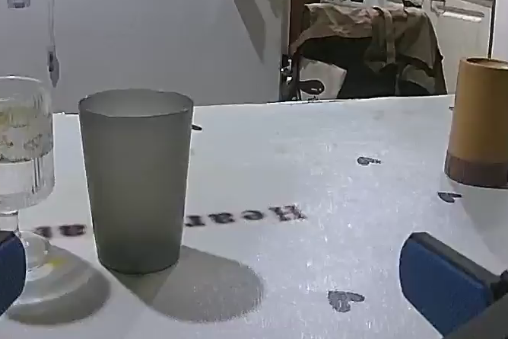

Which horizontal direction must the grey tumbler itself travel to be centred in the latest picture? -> Right
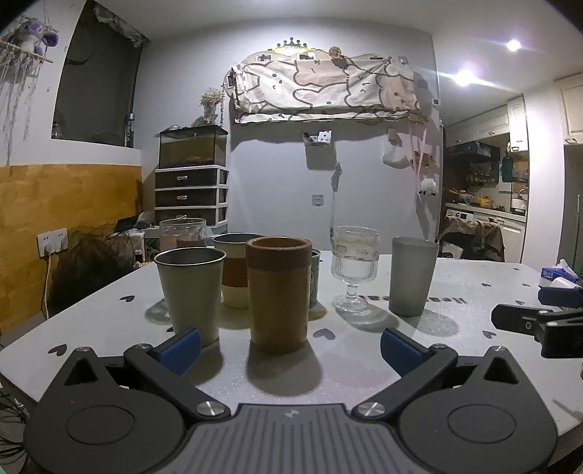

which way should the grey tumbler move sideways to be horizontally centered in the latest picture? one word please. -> Left
